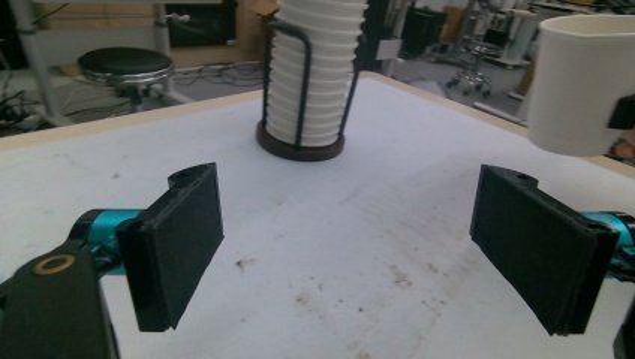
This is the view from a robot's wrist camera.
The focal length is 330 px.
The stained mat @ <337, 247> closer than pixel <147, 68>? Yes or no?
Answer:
yes
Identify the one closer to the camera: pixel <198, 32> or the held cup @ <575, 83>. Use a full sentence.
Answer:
Checking pixel <198, 32> against the held cup @ <575, 83>, the one with less depth is the held cup @ <575, 83>.
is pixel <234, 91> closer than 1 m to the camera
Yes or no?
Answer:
no
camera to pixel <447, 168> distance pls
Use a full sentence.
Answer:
Seen from the camera, pixel <447, 168> lies at a depth of 0.393 m.
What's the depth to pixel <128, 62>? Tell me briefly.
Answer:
In camera coordinates, pixel <128, 62> has a depth of 1.220 m.
